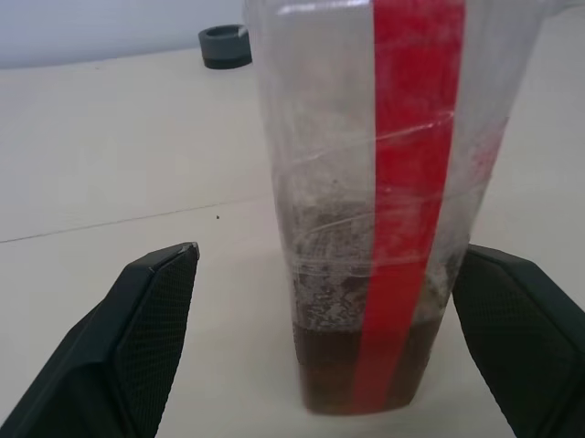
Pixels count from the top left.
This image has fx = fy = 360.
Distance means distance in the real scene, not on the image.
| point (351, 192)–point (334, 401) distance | 3.2 in |
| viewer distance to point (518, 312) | 2.7 in |
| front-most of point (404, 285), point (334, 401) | point (404, 285) |
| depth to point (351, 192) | 2.9 in |
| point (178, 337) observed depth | 3.2 in |
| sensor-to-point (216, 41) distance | 17.3 in |
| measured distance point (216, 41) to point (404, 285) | 17.3 in |
